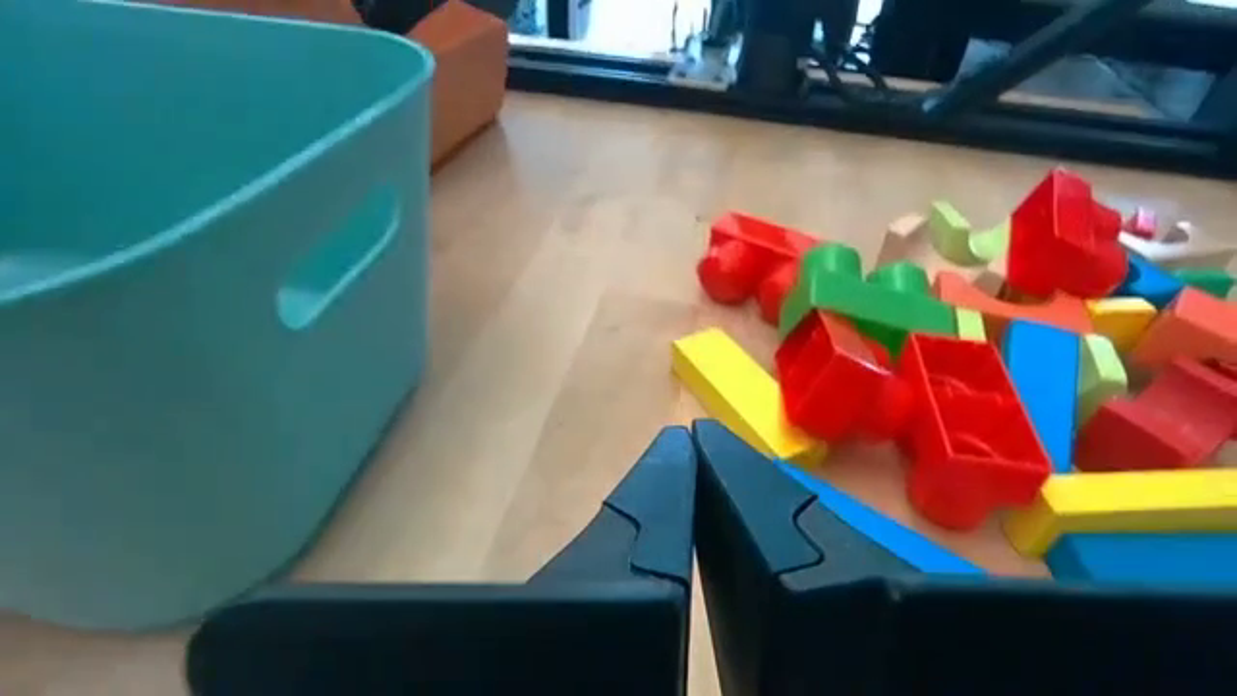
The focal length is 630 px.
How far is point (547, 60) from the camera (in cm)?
55.7
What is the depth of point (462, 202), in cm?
38.3
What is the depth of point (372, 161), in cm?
16.8
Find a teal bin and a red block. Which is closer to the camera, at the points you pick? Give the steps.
Teal bin: at (217, 134), depth ≈ 25.7 cm
Red block: at (980, 464), depth ≈ 18.7 cm
Compare the depths: 18.7 < 25.7
Closer to the camera: red block
